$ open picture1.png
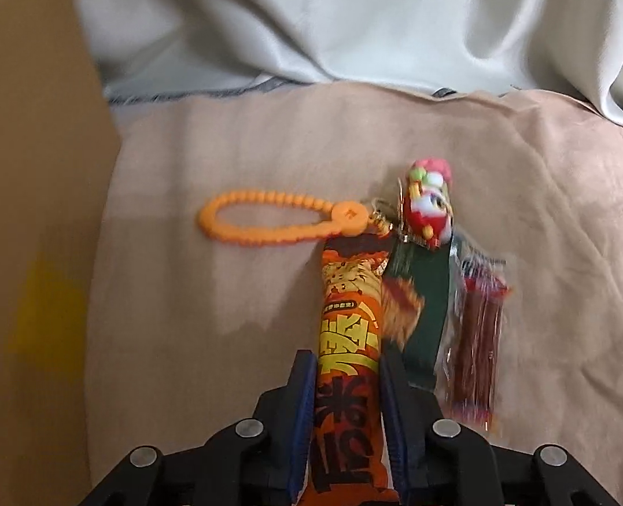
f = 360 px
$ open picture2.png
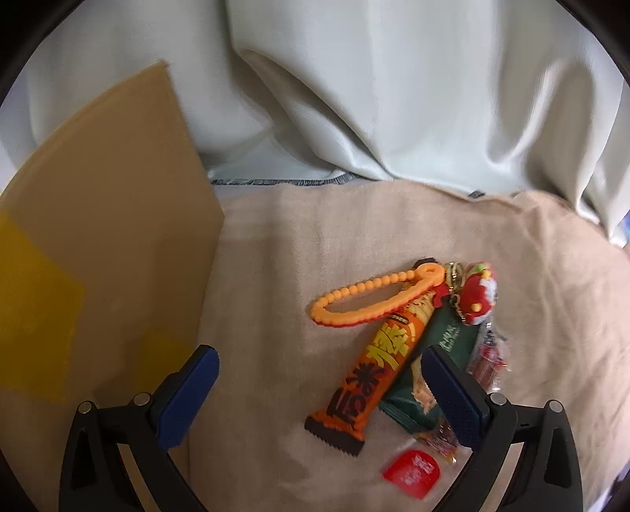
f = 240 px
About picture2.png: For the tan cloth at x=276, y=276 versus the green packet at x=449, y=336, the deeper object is the tan cloth.
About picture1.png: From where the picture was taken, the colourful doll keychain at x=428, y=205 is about 18.5 centimetres away.
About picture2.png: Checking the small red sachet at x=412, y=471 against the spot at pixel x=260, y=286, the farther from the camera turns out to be the spot at pixel x=260, y=286.
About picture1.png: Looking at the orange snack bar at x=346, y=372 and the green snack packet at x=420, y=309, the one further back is the green snack packet.
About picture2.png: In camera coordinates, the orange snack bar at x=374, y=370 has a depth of 12.4 centimetres.
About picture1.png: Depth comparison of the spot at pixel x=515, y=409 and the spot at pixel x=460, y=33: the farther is the spot at pixel x=460, y=33.
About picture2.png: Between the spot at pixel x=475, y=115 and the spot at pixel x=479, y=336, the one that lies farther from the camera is the spot at pixel x=475, y=115.
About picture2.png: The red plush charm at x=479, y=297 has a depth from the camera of 12.6 centimetres.
